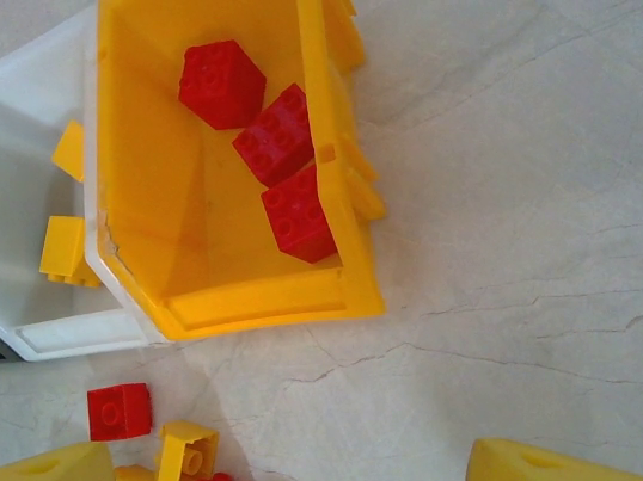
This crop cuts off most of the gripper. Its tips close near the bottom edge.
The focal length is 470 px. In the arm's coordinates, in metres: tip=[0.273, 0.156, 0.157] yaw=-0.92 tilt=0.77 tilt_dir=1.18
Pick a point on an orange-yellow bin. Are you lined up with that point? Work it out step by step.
Orange-yellow bin: at (252, 304)
Going straight down, the gripper lands at: (425, 412)
Offset right in the picture ≈ -0.070 m
Offset up in the picture ≈ 0.051 m
Picture right, in the arm's axes = (cos(yaw), sin(yaw)) = (cos(-0.92), sin(-0.92)) = (0.606, -0.796)
Picture up, in the arm's axes = (-sin(yaw), cos(yaw)) = (0.796, 0.606)
Move = offset right × picture right + offset up × picture up = -0.070 × (0.606, -0.796) + 0.051 × (0.796, 0.606) = (-0.002, 0.087) m
Target = tip + move = (0.273, 0.156) + (-0.002, 0.087) = (0.271, 0.243) m
Length of the move = √((-0.002)² + 0.087²) = 0.087 m
Lined up (within 0.02 m)? 0.087 ≥ 0.02, so no
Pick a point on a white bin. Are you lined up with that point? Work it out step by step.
White bin: at (25, 133)
Going straight down, the gripper lands at: (425, 412)
Offset right in the picture ≈ -0.243 m
Offset up in the picture ≈ 0.183 m
Picture right, in the arm's axes = (cos(yaw), sin(yaw)) = (cos(-0.92), sin(-0.92)) = (0.606, -0.796)
Picture up, in the arm's axes = (-sin(yaw), cos(yaw)) = (0.796, 0.606)
Move = offset right × picture right + offset up × picture up = -0.243 × (0.606, -0.796) + 0.183 × (0.796, 0.606) = (-0.002, 0.304) m
Target = tip + move = (0.273, 0.156) + (-0.002, 0.304) = (0.271, 0.460) m
Length of the move = √((-0.002)² + 0.304²) = 0.304 m
Lined up (within 0.02 m)? 0.304 ≥ 0.02, so no
